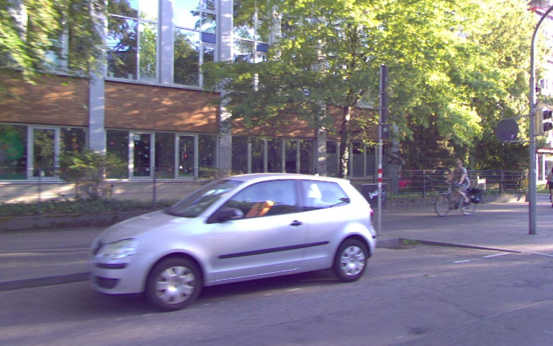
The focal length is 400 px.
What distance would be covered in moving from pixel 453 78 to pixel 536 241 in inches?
165

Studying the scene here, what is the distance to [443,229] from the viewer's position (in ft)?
32.0

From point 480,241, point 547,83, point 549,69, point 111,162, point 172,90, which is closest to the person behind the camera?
point 480,241

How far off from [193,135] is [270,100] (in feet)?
19.6

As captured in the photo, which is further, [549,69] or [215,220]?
[549,69]

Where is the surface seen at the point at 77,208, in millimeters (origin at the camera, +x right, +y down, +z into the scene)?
(-4727, 820, 9752)

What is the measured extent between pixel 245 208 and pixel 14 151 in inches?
394

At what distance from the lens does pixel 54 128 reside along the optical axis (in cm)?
1309

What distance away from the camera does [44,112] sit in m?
12.8

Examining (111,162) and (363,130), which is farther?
(363,130)

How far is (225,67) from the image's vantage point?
11.1 meters

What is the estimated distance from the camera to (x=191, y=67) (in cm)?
1981

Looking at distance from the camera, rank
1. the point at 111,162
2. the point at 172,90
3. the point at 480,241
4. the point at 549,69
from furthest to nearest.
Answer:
1. the point at 549,69
2. the point at 172,90
3. the point at 111,162
4. the point at 480,241

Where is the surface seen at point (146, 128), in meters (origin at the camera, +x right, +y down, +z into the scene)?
(-4.63, -1.53, 14.49)

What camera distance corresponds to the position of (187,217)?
463 centimetres

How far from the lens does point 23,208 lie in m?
9.30

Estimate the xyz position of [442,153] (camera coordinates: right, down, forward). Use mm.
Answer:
(7142, -788, 17136)

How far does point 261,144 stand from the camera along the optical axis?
68.2ft

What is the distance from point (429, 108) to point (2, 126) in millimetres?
14582

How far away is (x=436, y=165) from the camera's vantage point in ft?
58.7

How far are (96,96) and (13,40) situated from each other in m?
6.02

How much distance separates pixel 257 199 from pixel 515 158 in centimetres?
1729

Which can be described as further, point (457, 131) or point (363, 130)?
point (363, 130)
